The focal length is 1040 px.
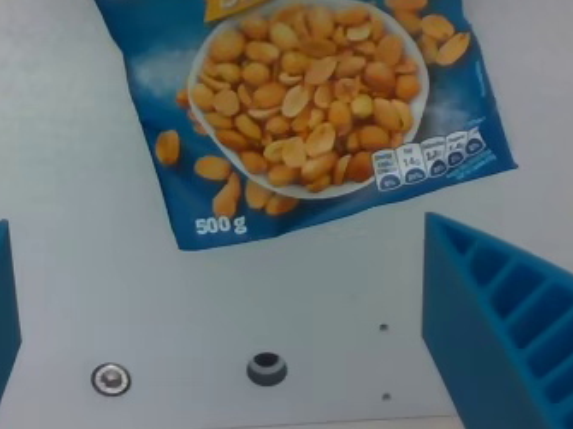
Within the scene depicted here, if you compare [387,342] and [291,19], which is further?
[387,342]

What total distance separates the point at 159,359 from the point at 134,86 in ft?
0.462

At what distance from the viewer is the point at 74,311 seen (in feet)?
1.510

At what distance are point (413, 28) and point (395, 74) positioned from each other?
20 millimetres

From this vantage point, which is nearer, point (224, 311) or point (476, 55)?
point (476, 55)

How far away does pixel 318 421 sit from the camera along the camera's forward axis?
0.492 m

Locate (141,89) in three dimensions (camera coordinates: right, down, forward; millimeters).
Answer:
(-56, -48, 394)

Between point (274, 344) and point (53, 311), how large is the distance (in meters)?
0.100

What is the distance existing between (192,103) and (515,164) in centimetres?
13.3

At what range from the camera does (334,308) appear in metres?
0.464

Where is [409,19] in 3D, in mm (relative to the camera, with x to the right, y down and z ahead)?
(43, -69, 371)

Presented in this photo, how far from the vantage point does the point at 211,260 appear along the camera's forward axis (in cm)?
45.1

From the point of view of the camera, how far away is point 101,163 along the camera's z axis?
0.427 meters

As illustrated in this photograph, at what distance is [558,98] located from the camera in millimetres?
421

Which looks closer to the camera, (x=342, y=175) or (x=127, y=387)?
(x=342, y=175)

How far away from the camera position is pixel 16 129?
41.8 cm

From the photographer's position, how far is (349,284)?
45.9 cm

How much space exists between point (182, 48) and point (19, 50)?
2.84 inches

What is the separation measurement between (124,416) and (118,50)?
0.181 metres

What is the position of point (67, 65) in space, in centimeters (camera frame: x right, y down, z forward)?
(-8.7, -5.9, 40.7)

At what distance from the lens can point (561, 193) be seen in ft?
1.446
